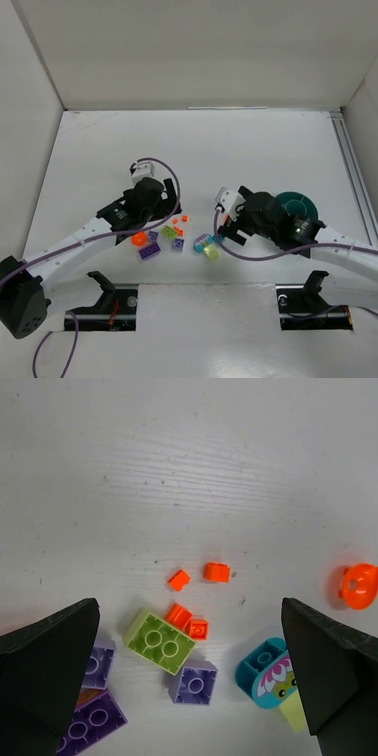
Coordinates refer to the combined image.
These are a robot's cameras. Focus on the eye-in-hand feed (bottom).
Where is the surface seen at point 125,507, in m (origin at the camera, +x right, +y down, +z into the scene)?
(-0.048, -0.045, 0.237)

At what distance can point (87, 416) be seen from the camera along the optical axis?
0.222 metres

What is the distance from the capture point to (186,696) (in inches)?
9.82

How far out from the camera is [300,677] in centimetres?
12.1

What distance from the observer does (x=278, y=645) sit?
279 millimetres

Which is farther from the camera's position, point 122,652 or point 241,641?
point 241,641

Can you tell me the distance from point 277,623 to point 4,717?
25.0 cm

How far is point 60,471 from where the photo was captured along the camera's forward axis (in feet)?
0.723

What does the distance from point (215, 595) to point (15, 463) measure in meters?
0.178

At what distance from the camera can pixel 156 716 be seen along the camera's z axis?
0.262 meters

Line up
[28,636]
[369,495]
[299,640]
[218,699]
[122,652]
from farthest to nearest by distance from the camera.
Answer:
[369,495] > [218,699] > [122,652] > [299,640] > [28,636]

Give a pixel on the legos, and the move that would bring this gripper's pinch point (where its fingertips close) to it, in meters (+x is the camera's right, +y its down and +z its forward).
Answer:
(156,642), offset (-0.024, 0.039, 0.085)

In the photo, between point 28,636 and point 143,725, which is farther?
point 143,725

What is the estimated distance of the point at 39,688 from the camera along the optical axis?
0.098 meters

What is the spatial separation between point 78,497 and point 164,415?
9.1 cm

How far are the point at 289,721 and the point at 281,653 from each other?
6.4 cm

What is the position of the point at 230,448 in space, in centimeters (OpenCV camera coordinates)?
(3.6, -10.0, 26.0)

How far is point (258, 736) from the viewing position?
29.8 centimetres
